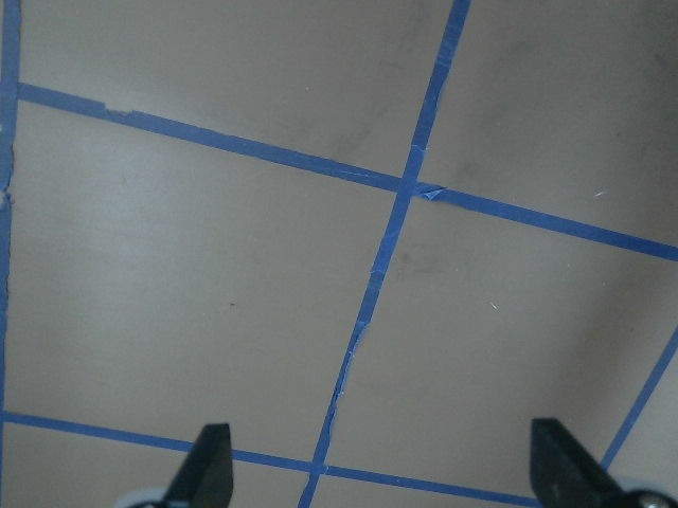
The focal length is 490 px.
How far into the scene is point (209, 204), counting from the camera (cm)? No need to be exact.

31 centimeters

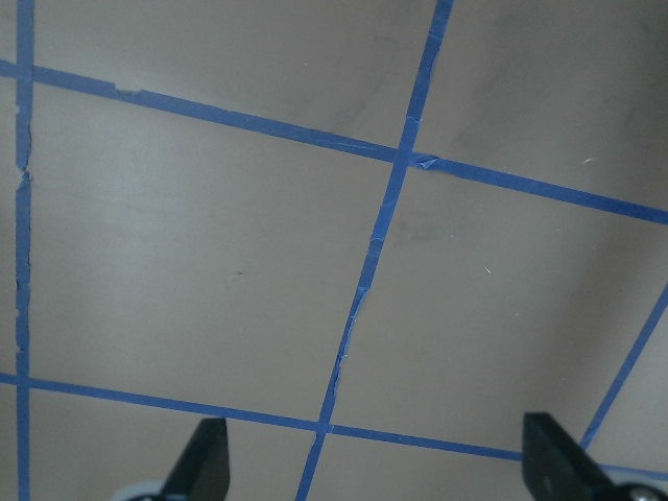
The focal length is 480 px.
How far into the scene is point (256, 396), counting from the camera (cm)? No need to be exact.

40 centimeters

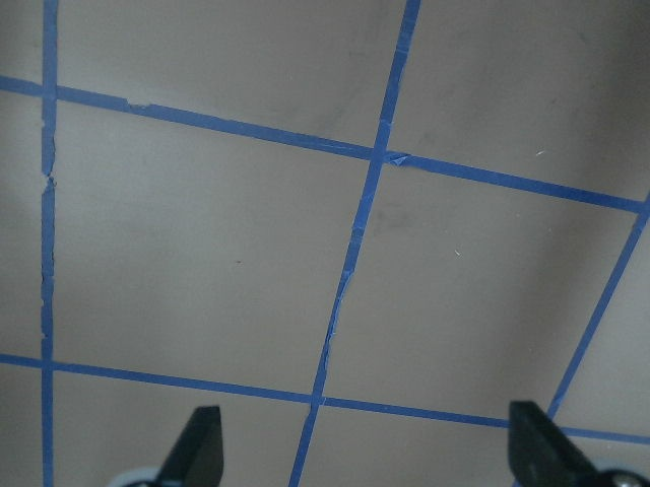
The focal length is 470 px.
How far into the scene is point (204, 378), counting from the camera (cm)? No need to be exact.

43 centimeters

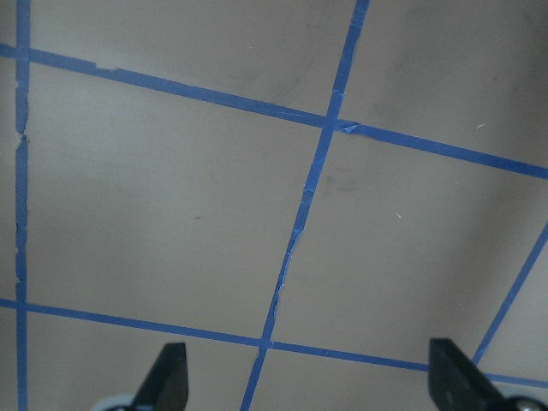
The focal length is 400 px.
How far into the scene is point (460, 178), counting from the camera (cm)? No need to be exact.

36 centimeters

